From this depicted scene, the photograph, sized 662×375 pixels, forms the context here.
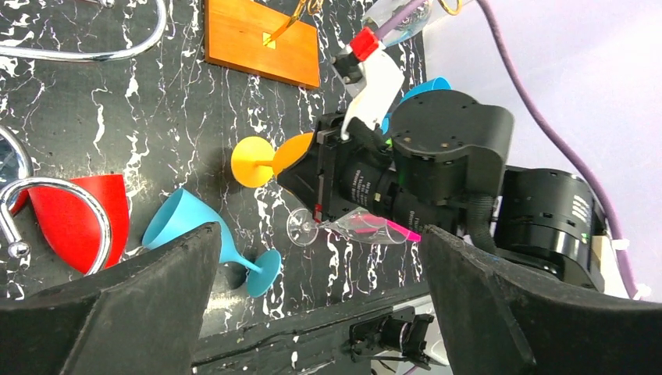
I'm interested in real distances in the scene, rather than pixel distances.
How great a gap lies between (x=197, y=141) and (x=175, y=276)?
0.427 meters

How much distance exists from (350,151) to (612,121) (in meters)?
0.640

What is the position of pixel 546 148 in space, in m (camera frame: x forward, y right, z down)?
(0.722, 0.479, -0.092)

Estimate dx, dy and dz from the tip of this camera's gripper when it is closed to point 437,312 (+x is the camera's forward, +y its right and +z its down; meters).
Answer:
(-0.020, 0.046, 0.029)

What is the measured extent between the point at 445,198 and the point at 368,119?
0.090 m

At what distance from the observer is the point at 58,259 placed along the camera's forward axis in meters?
0.379

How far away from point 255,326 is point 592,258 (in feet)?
1.490

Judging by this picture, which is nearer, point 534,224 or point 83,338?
point 83,338

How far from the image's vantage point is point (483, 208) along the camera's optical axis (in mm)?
213

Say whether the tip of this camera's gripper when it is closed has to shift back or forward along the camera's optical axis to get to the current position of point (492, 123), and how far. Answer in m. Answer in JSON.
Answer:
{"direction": "forward", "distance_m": 0.038}

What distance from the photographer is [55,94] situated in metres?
0.392

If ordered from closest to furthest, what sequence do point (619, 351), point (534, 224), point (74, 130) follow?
point (619, 351) → point (534, 224) → point (74, 130)

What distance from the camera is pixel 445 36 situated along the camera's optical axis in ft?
3.056

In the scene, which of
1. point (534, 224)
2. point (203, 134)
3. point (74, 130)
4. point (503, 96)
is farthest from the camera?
point (503, 96)

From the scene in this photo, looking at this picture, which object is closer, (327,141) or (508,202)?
(508,202)

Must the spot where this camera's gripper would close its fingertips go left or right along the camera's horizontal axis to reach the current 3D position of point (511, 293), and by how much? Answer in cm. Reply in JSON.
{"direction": "right", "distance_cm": 4.6}

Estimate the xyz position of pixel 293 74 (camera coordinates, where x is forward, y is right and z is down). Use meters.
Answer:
(0.600, -0.056, -0.206)

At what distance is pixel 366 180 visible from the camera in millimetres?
283

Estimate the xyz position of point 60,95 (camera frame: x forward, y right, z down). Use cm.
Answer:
(39.6, -31.4, -11.3)

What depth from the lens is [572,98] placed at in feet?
2.253

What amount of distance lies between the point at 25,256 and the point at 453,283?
1.455 feet

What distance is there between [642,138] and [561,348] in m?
0.769

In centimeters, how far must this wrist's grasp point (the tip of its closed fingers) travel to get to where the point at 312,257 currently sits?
47.4

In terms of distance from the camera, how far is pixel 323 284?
620 mm

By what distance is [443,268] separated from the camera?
122 millimetres

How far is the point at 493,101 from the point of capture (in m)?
0.816

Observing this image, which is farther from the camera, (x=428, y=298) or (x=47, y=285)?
(x=428, y=298)
